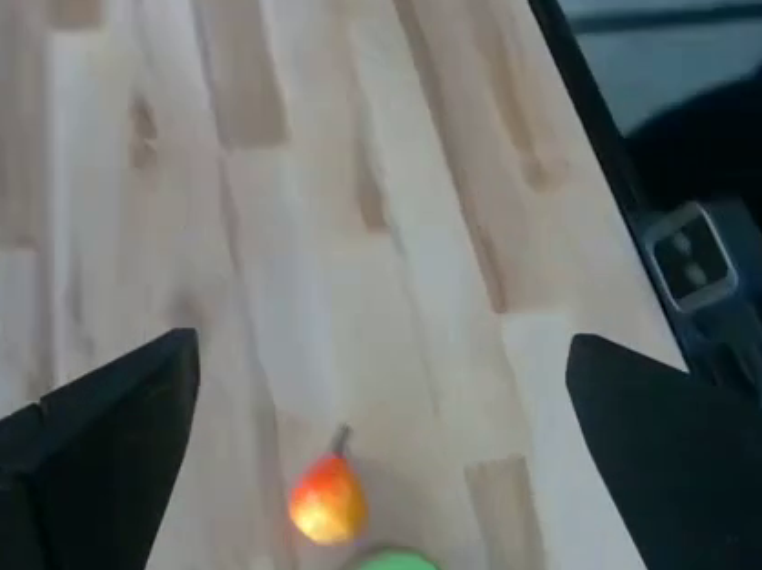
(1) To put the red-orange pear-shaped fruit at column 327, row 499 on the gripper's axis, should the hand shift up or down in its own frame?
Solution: down
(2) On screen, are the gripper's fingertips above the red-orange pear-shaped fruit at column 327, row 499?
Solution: yes
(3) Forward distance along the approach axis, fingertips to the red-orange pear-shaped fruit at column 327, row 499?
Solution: 9.9 centimeters
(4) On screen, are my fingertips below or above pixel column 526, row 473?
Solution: above
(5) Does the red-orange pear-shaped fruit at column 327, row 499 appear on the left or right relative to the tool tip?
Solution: left
